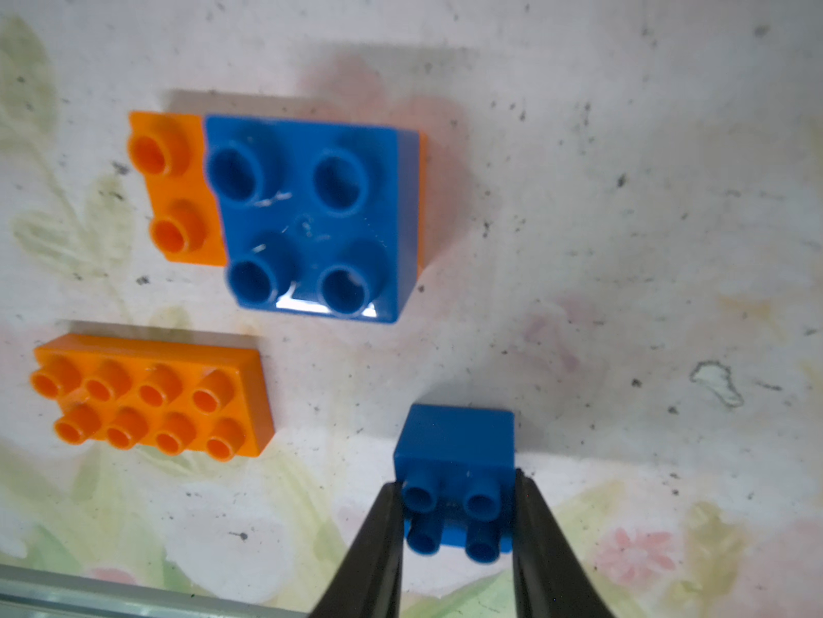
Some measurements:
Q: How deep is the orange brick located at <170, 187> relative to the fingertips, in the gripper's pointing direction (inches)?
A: 0.7
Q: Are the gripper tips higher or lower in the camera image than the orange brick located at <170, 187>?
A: lower
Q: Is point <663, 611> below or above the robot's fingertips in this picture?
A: below
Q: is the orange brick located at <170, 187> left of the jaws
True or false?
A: true
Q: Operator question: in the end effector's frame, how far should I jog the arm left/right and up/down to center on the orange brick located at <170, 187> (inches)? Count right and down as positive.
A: -2.6, -2.9
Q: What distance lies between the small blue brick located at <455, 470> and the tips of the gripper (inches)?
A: 0.6
